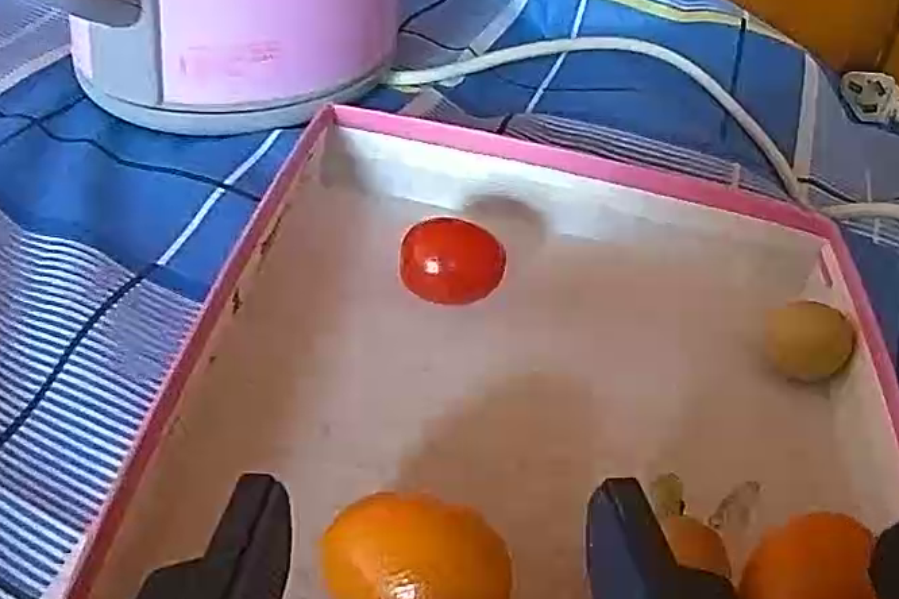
How does the small red tomato at <452, 259> compare with the orange at <415, 564> in distance from the camera? Answer farther or closer. -> farther
Considering the gripper fingers open to 10 mm, is the small red tomato at <452, 259> narrow enough to fit between them? (Y/N) -> N
To reach the small red tomato at <452, 259>, which vertical direction in the picture must the orange at <415, 564> travel? -> up
